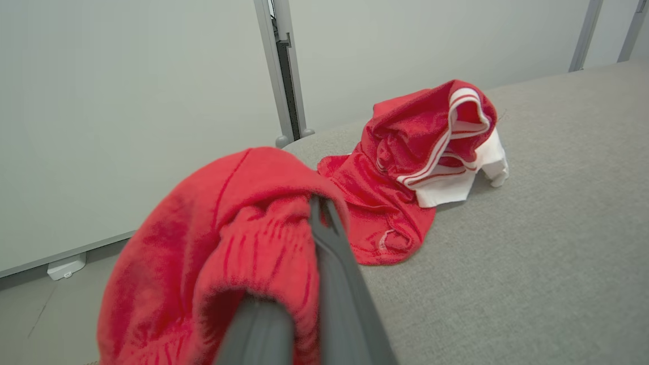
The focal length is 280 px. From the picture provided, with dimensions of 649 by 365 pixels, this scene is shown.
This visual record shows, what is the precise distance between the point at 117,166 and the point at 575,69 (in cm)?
153.4

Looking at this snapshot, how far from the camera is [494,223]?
268 mm

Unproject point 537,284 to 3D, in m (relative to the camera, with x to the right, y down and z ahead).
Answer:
(0.165, 0.079, 0.218)

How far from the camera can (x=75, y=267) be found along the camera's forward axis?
2.470 feet

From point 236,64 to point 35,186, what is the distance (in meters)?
0.569

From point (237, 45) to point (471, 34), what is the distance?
0.661 metres

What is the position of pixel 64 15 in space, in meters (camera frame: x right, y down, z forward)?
(-0.500, -0.323, 0.476)

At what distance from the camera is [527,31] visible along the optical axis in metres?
0.855

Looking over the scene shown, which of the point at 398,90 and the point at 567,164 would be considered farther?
the point at 398,90

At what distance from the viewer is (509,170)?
32.7 centimetres

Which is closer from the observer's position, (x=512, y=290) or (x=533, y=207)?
(x=512, y=290)

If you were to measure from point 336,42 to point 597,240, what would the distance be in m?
0.638

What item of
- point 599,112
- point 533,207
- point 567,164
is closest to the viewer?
point 533,207

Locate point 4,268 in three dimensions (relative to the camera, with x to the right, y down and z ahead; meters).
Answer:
(-0.881, 0.241, 0.675)

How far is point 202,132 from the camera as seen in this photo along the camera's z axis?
2.266 feet

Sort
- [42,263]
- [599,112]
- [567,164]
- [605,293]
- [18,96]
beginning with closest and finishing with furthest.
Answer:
[605,293]
[567,164]
[599,112]
[18,96]
[42,263]

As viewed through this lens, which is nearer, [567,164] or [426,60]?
[567,164]

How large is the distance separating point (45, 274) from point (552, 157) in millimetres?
1227

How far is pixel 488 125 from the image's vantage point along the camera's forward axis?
0.758 feet

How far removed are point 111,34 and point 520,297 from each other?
76.4 cm

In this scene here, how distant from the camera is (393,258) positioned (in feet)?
0.816

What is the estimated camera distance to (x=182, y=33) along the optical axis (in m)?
0.567

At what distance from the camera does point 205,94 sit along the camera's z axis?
0.648m
